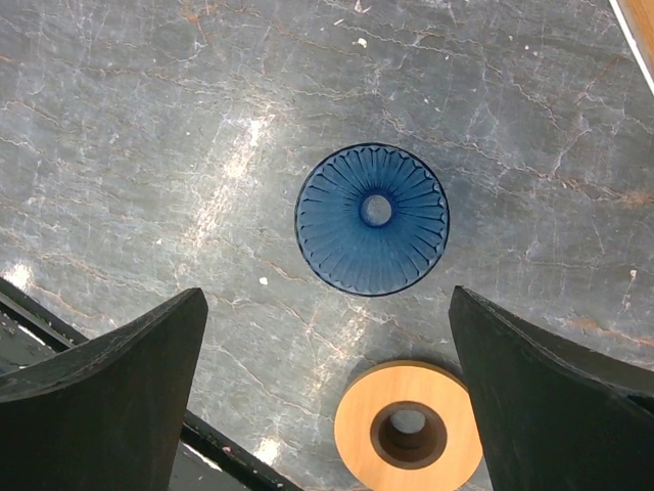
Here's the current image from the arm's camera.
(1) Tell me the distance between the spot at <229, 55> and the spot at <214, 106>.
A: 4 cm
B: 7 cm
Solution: A
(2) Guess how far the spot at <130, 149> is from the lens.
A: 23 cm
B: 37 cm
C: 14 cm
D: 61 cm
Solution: B
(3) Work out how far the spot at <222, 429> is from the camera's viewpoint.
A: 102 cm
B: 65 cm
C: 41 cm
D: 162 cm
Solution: C
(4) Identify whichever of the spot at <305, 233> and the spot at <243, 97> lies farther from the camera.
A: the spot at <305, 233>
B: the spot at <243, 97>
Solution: B
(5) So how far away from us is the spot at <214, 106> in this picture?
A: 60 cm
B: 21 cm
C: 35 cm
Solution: C
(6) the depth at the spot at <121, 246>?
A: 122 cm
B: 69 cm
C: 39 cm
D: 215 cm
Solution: C
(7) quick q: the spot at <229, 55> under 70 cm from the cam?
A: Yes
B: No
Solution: A
